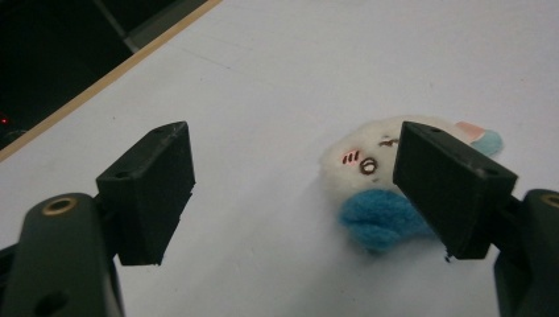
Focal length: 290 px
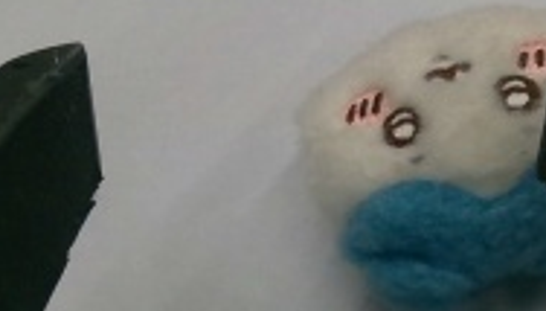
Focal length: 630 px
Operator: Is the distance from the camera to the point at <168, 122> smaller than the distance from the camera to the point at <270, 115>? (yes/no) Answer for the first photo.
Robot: No.
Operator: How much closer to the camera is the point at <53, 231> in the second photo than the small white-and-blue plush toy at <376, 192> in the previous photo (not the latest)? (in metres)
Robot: 0.025 meters.
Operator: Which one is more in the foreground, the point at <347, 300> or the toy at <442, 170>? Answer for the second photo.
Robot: The toy at <442, 170>.
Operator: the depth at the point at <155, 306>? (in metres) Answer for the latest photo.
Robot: 0.149 meters.
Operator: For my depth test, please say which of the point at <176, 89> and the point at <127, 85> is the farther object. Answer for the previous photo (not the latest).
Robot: The point at <127, 85>.
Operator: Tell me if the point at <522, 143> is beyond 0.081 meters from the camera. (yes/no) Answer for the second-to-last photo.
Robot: Yes.
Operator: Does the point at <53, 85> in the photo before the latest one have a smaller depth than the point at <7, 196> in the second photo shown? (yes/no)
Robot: No.
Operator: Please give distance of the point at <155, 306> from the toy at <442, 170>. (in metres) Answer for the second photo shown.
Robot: 0.076 meters.
